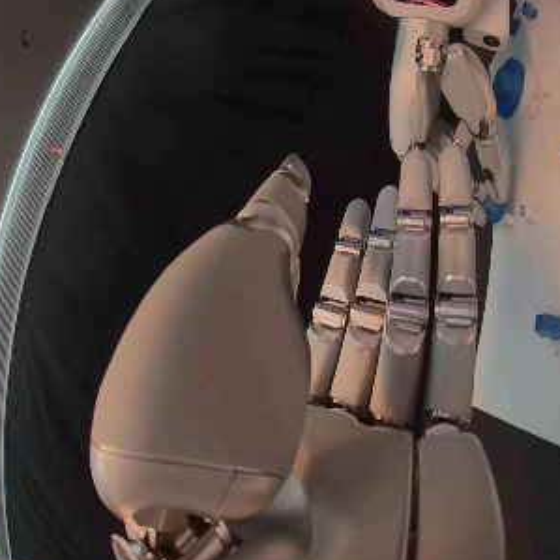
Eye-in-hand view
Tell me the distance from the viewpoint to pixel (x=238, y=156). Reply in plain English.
It's about 73.2 cm away.
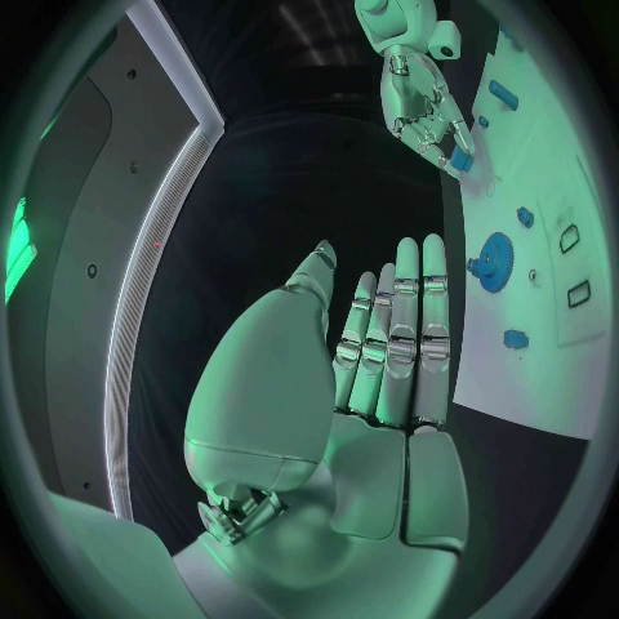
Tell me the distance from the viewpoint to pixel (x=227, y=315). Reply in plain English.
It's about 76.1 cm away.
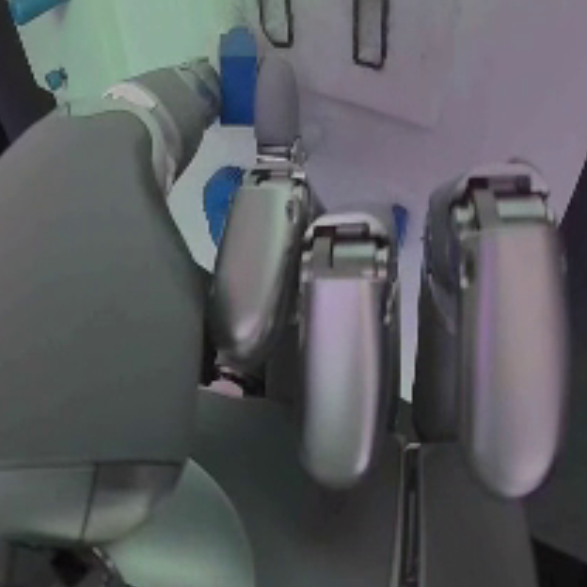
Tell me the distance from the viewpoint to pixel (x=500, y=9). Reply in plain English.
It's about 9.9 cm away.
